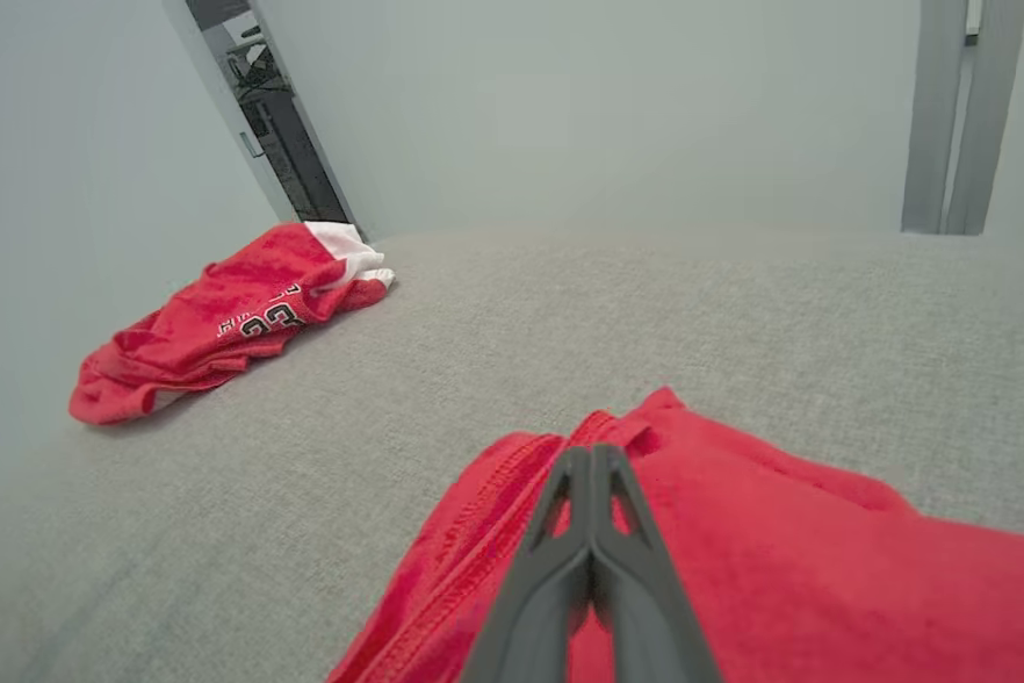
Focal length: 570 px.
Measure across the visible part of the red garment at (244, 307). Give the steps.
Real span ≈ 24.5 cm
Edge pixels: (71, 399), (364, 244)
Span in the image = √((364 − 71)² + (399 − 244)²) = 331 px
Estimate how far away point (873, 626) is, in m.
0.121
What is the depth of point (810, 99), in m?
0.571
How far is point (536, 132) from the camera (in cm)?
77.7
